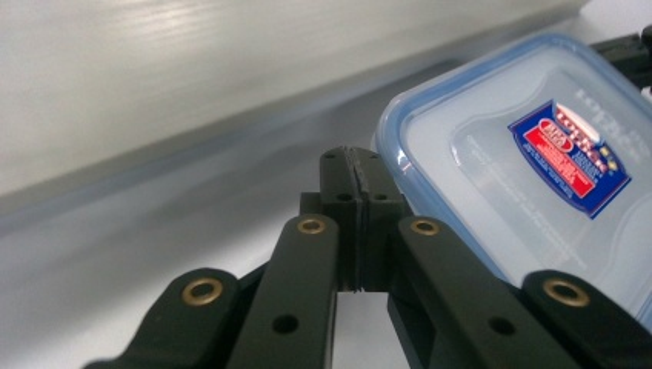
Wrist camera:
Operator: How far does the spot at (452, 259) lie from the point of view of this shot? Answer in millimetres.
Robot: 67mm.
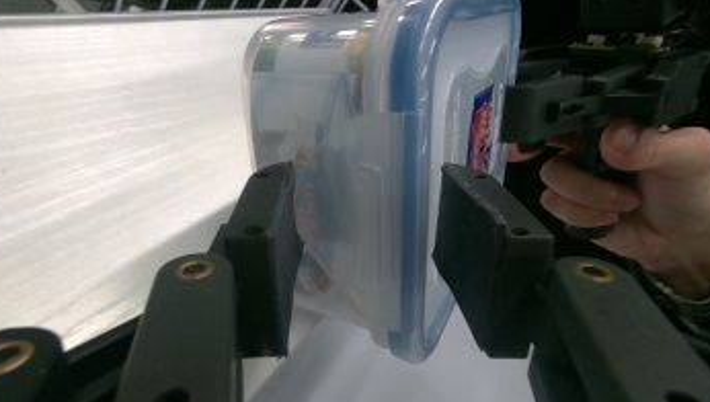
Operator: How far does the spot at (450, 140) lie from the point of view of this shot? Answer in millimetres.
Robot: 132mm.
